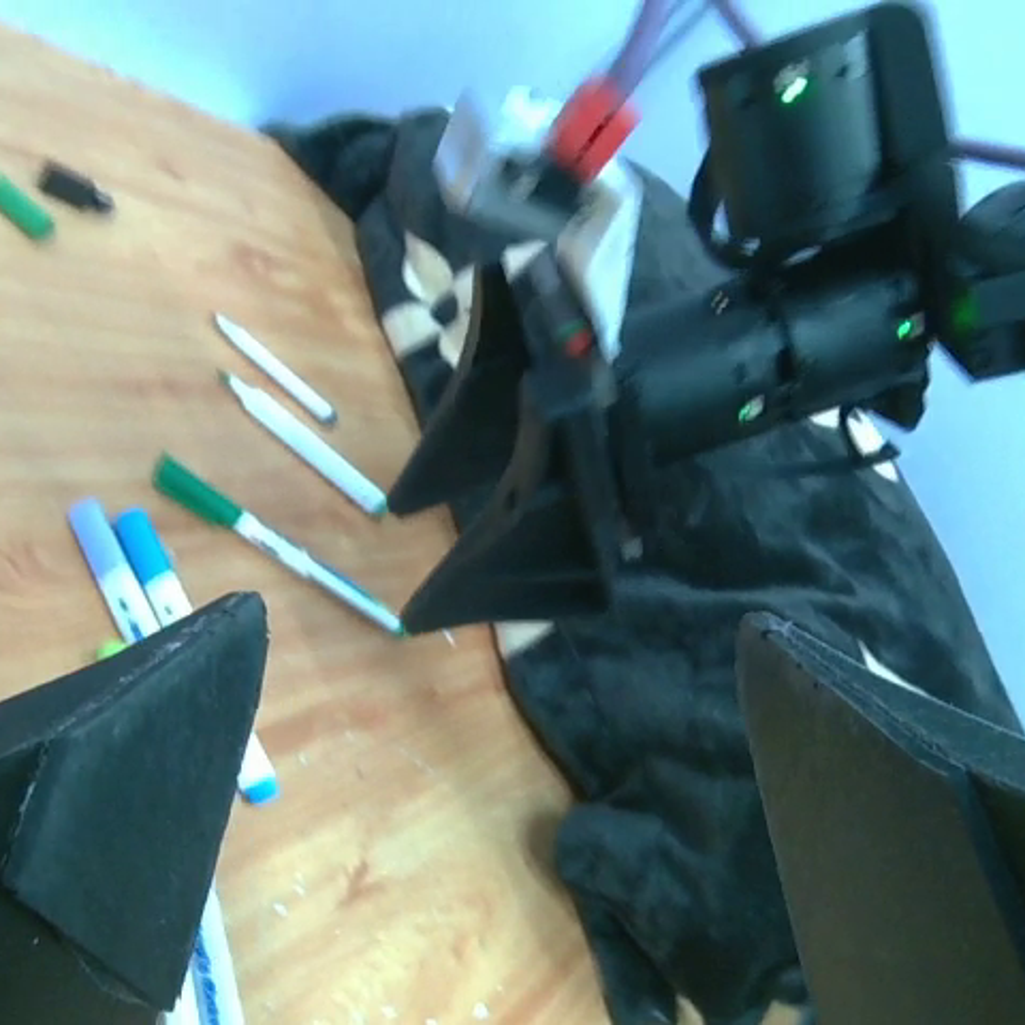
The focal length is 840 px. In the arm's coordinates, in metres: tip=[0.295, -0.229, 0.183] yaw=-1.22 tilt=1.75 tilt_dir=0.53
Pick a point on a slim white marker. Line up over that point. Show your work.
Slim white marker: at (244, 342)
Going straight down, the gripper lands at: (39, 959)
Error right in the picture ≈ -0.045 m (measured in the arm's xy plane; from this camera angle, the point appears right of the landing spot)
Error up in the picture ≈ 0.310 m
Picture right, in the arm's axes = (cos(yaw), sin(yaw)) = (cos(-1.22), sin(-1.22)) = (0.344, -0.939)
Picture up, in the arm's axes = (-sin(yaw), cos(yaw)) = (0.939, 0.344)
Move = error right × picture right + error up × picture up = -0.045 × (0.344, -0.939) + 0.310 × (0.939, 0.344) = (0.276, 0.149) m
Goal = tip + move = (0.295, -0.229) + (0.276, 0.149) = (0.571, -0.080) m
Distance to move = √(0.276² + 0.149²) = 0.314 m
Lined up already (within 0.02 m)? 0.314 ≥ 0.02, so no
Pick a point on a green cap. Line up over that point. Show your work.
Green cap: at (174, 479)
Going straight down, the gripper lands at: (39, 959)
Error right in the picture ≈ -0.038 m (measured in the arm's xy plane; from this camera angle, the point appears right of the landing spot)
Error up in the picture ≈ 0.183 m
Picture right, in the arm's axes = (cos(yaw), sin(yaw)) = (cos(-1.22), sin(-1.22)) = (0.344, -0.939)
Picture up, in the arm's axes = (-sin(yaw), cos(yaw)) = (0.939, 0.344)
Move = error right × picture right + error up × picture up = -0.038 × (0.344, -0.939) + 0.183 × (0.939, 0.344) = (0.159, 0.099) m
Goal = tip + move = (0.295, -0.229) + (0.159, 0.099) = (0.454, -0.130) m
Distance to move = √(0.159² + 0.099²) = 0.187 m
Lined up already (within 0.02 m)? 0.187 ≥ 0.02, so no
